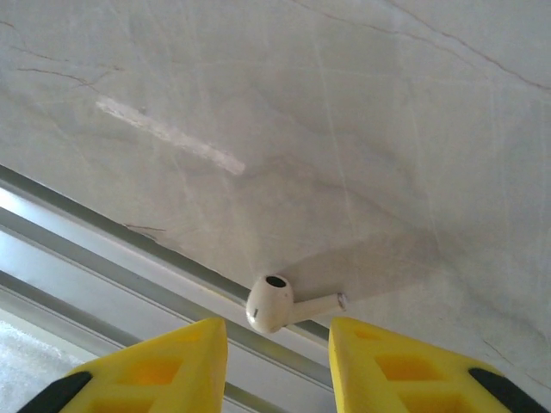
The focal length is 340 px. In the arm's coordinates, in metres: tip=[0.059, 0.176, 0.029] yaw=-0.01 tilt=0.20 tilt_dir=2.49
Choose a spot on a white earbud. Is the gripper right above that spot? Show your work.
White earbud: pixel (274, 303)
Going straight down, the gripper lands at: (284, 302)
Gap right in the picture ≈ -0.004 m
Gap up in the picture ≈ -0.001 m
Picture right, in the arm's axes = (cos(yaw), sin(yaw)) = (cos(-0.01), sin(-0.01)) = (1.000, -0.010)
Picture up, in the arm's axes = (-sin(yaw), cos(yaw)) = (0.010, 1.000)
Move = gap right × picture right + gap up × picture up = -0.004 × (1.000, -0.010) + (-0.001) × (0.010, 1.000) = (-0.004, -0.001) m
New position = tip + move = (0.059, 0.176) + (-0.004, -0.001) = (0.055, 0.175) m
Distance to move = √((-0.004)² + (-0.001)²) = 0.004 m
Lined up (within 0.02 m)? 0.004 < 0.02, so yes
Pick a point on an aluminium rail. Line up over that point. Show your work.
Aluminium rail: pixel (103, 258)
Going straight down, the gripper lands at: (284, 302)
Gap right in the picture ≈ -0.067 m
Gap up in the picture ≈ 0.006 m
Picture right, in the arm's axes = (cos(yaw), sin(yaw)) = (cos(-0.01), sin(-0.01)) = (1.000, -0.010)
Picture up, in the arm's axes = (-sin(yaw), cos(yaw)) = (0.010, 1.000)
Move = gap right × picture right + gap up × picture up = -0.067 × (1.000, -0.010) + 0.006 × (0.010, 1.000) = (-0.067, 0.007) m
New position = tip + move = (0.059, 0.176) + (-0.067, 0.007) = (-0.008, 0.183) m
Distance to move = √((-0.067)² + 0.007²) = 0.067 m
Already lined up (within 0.02 m)? 0.067 ≥ 0.02, so no
